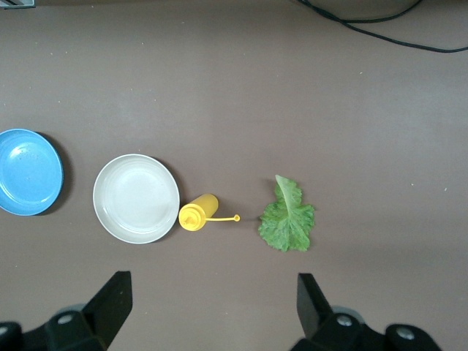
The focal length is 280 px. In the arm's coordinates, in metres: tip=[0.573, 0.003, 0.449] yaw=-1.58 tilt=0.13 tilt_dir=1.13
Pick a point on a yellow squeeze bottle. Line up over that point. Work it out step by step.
Yellow squeeze bottle: at (197, 212)
Where the gripper would land: (253, 191)
Error right in the image ≈ -0.086 m
Error up in the image ≈ -0.019 m
Image right, in the arm's axes = (cos(yaw), sin(yaw)) = (cos(-1.58), sin(-1.58)) = (-0.009, -1.000)
Image up, in the arm's axes = (-sin(yaw), cos(yaw)) = (1.000, -0.009)
Move = error right × image right + error up × image up = -0.086 × (-0.009, -1.000) + (-0.019) × (1.000, -0.009) = (-0.018, 0.086) m
New position = tip + move = (0.573, 0.003) + (-0.018, 0.086) = (0.555, 0.089) m
Length of the move = √((-0.018)² + 0.086²) = 0.088 m
Already lined up (within 0.02 m)? 0.088 ≥ 0.02, so no
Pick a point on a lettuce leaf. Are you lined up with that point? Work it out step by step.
Lettuce leaf: at (285, 228)
Where the gripper would land: (253, 191)
Error right in the image ≈ 0.068 m
Error up in the image ≈ -0.077 m
Image right, in the arm's axes = (cos(yaw), sin(yaw)) = (cos(-1.58), sin(-1.58)) = (-0.009, -1.000)
Image up, in the arm's axes = (-sin(yaw), cos(yaw)) = (1.000, -0.009)
Move = error right × image right + error up × image up = 0.068 × (-0.009, -1.000) + (-0.077) × (1.000, -0.009) = (-0.078, -0.067) m
New position = tip + move = (0.573, 0.003) + (-0.078, -0.067) = (0.495, -0.064) m
Length of the move = √((-0.078)² + (-0.067)²) = 0.103 m
Lined up (within 0.02 m)? 0.103 ≥ 0.02, so no
